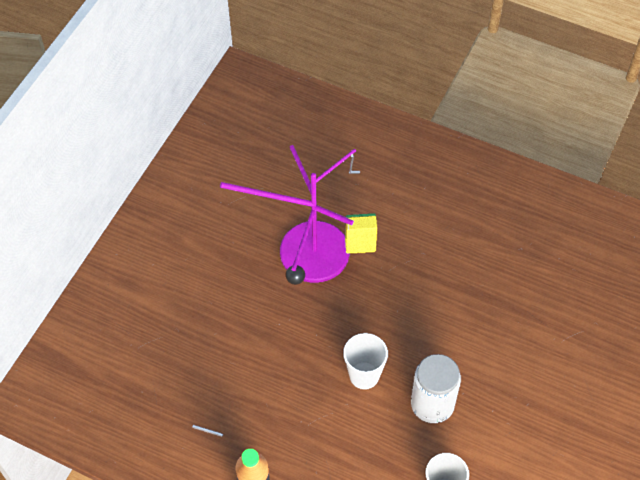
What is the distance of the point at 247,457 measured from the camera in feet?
6.83

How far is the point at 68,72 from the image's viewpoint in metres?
2.13

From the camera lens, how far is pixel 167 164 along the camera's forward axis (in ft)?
8.65

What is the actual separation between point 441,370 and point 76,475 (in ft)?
3.77

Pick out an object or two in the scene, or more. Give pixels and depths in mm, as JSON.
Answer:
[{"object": "sponge", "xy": [361, 233], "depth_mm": 2357}, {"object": "bottle", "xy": [252, 466], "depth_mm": 2085}]

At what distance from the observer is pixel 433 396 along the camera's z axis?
2.20 meters

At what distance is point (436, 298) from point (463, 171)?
33.5 cm

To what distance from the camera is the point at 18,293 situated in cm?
228.2

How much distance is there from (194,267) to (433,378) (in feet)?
1.98

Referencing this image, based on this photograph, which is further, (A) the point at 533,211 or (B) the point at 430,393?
(A) the point at 533,211

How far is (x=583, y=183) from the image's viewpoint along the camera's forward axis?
2603 mm

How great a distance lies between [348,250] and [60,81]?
0.68 meters

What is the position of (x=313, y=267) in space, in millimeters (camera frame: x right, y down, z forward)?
(-14, 59, 2478)

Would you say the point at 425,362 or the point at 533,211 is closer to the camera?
the point at 425,362

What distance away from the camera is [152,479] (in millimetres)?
2249

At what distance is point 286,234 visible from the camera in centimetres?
252.2

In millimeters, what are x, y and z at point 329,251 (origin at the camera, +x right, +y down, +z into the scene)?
(20, 25, 2498)
